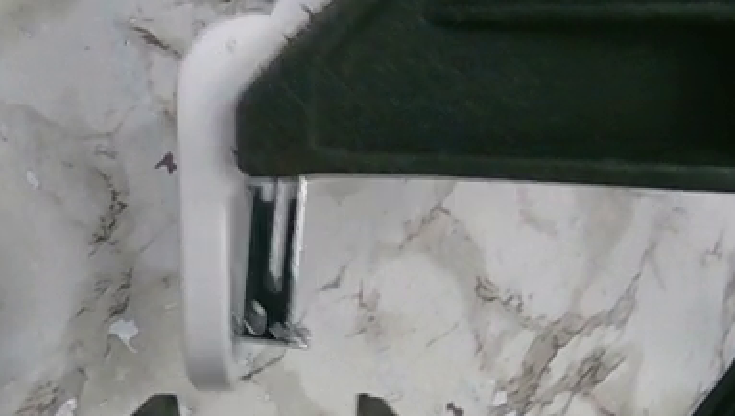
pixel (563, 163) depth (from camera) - 4.9in.
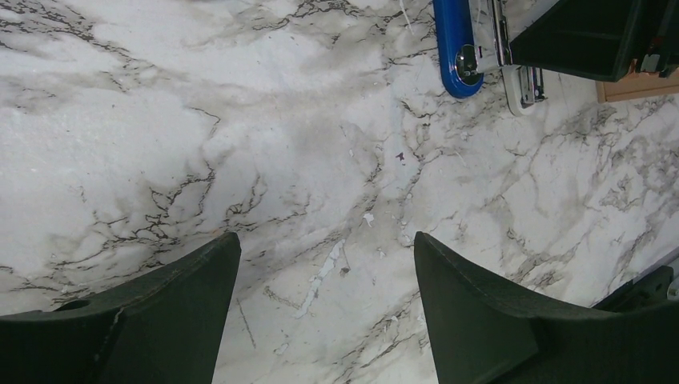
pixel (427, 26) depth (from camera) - 9.2in.
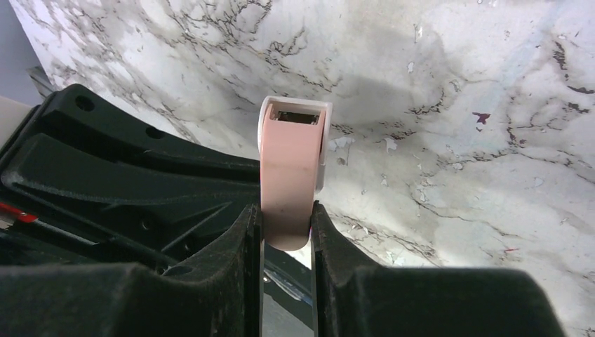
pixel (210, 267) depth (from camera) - 2.8in.
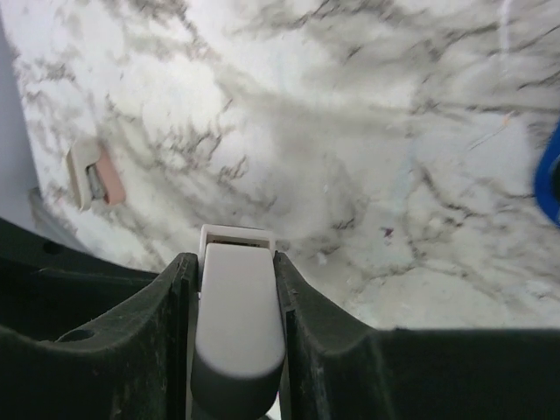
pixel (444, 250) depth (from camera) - 6.8in.
